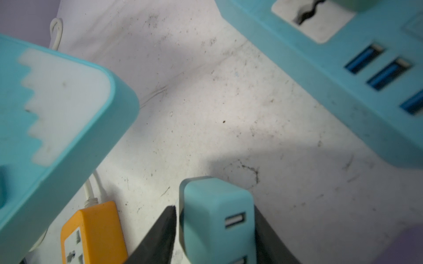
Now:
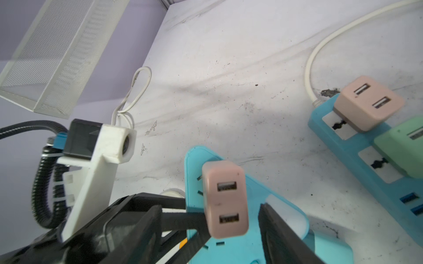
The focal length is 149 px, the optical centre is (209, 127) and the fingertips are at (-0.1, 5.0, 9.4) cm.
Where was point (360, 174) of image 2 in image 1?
[280, 50]
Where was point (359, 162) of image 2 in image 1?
[273, 23]
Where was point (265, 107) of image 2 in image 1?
[170, 12]
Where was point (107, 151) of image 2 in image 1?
out of view
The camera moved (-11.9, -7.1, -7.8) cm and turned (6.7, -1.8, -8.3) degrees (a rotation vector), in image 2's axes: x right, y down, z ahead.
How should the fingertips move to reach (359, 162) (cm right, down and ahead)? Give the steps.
Same point in image 1: (273, 23)
Lens distortion: small
With the camera's turn undone = (273, 23) rotated by (-6.7, 1.8, 8.3) degrees = (287, 56)
Parallax in y = 56 - 162 = -106 px
Pixels from centre = 56 - 127 = -71 px
Depth = (focal length * move down - pixels from centre * move ahead) / parallax = (149 * (-7.1) - (-71) * (-7.8)) / (-106) = (-1057.9 - 553.8) / (-106) = -1611.7 / (-106) = 15.2 cm
Right of the camera: about 15.4 cm
Down from the camera: about 3.4 cm
Offset = (right, down, depth) - fingertips = (15.4, 3.4, 15.2) - (-0.1, 5.0, 9.4) = (15.5, -1.6, 5.8) cm
Between the fingers? no
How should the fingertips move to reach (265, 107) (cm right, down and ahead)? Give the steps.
Same point in image 1: (170, 12)
Lens distortion: small
With the camera's turn undone = (170, 12) rotated by (-6.7, 1.8, 8.3) degrees = (192, 35)
Parallax in x = 192 - 265 = -73 px
Pixels from centre = 192 - 209 = -17 px
Depth = (focal length * move right - pixels from centre * move ahead) / parallax = (149 * (-11.9) - (-17) * (-7.8)) / (-73) = (-1773.1 - 132.6) / (-73) = -1905.7 / (-73) = 26.1 cm
Right of the camera: about 9.8 cm
Down from the camera: about -3.3 cm
Offset = (right, down, depth) - fingertips = (9.8, -3.3, 26.1) - (-0.1, 5.0, 9.4) = (9.9, -8.3, 16.7) cm
Between the fingers? no
